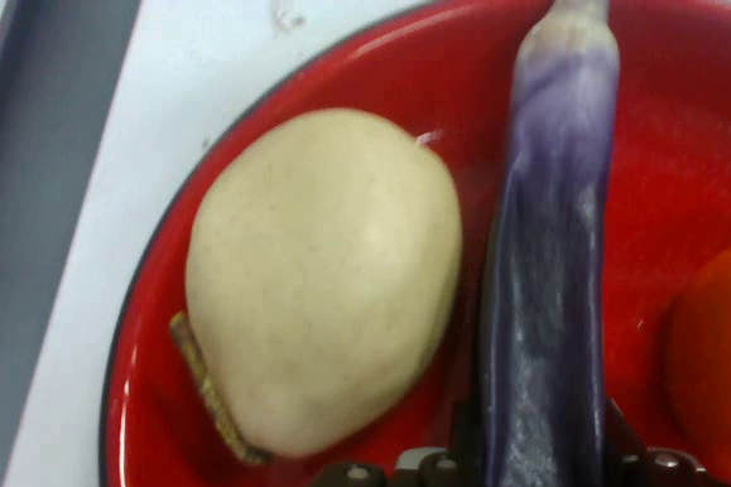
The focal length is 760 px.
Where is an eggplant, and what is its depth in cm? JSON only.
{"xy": [548, 252], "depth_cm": 16.9}
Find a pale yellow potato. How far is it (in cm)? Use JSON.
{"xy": [326, 276], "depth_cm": 18.3}
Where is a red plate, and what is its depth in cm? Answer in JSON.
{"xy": [707, 114], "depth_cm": 23.7}
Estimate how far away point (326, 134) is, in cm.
19.6
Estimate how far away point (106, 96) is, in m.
0.288
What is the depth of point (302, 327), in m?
0.183
